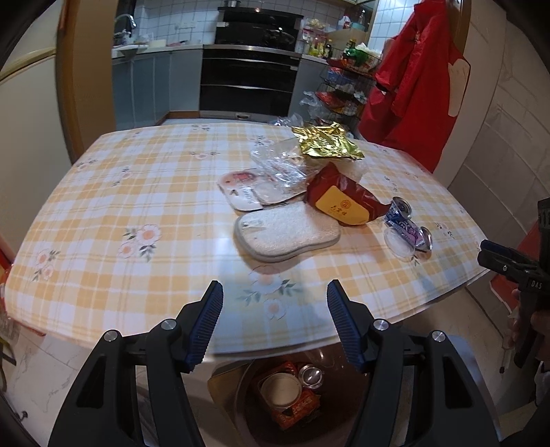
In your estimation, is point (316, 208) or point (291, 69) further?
point (291, 69)

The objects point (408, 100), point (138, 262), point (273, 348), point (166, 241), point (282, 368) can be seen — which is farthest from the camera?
point (408, 100)

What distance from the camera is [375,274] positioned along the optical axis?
0.904ft

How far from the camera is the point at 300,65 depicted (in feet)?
4.926

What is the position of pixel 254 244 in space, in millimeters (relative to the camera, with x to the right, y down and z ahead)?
(-23, 20, 253)

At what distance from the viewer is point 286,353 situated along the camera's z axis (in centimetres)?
19.4

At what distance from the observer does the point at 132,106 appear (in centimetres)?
101.7

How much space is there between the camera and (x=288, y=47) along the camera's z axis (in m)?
1.522

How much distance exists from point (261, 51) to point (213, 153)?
1.717 metres

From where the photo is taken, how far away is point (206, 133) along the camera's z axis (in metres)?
0.494

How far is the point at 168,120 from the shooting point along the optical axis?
1704 millimetres

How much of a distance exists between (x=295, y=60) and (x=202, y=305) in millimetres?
2104

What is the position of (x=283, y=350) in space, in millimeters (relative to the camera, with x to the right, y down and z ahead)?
(10, 126, 194)

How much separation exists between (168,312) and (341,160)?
1.160 feet

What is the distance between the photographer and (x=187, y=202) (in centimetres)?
31.0

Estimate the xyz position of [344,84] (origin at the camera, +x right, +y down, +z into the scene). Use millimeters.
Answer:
(502, -1012, 1178)

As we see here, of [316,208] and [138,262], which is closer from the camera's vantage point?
[138,262]

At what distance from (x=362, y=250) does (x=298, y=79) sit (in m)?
1.931

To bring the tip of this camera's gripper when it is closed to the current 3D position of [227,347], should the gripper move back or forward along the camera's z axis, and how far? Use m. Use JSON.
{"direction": "forward", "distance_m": 0.052}

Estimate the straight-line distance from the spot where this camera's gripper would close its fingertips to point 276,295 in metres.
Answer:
0.110

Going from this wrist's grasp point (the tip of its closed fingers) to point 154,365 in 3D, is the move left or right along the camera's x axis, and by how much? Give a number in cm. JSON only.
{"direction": "left", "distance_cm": 3.9}

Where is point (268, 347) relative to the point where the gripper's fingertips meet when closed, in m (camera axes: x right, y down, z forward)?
(-0.005, 0.085, 0.059)

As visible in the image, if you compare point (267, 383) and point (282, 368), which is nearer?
point (267, 383)

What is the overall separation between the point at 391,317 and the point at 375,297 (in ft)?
0.123

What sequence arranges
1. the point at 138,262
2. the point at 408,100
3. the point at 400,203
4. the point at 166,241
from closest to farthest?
1. the point at 138,262
2. the point at 166,241
3. the point at 400,203
4. the point at 408,100

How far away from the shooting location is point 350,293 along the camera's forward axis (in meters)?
0.248

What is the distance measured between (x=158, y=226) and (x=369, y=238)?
0.325 metres
